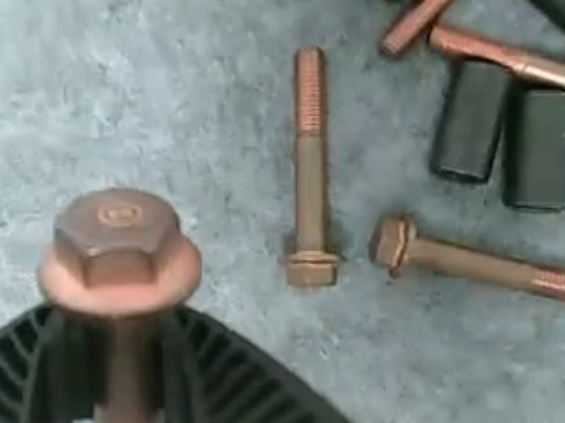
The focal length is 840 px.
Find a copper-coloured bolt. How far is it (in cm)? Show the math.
Location: (311, 268)
Opposite edges: (313, 47), (313, 287)
Size in pixels = 287 - 47 = 240 px
Real size ≈ 7.5 cm
Distance = focal length × real size / size in pixels = 840 × 7.5 / 240 = 26.2 cm
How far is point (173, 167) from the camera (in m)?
0.28
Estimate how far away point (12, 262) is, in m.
0.28
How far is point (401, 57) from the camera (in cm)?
26.8
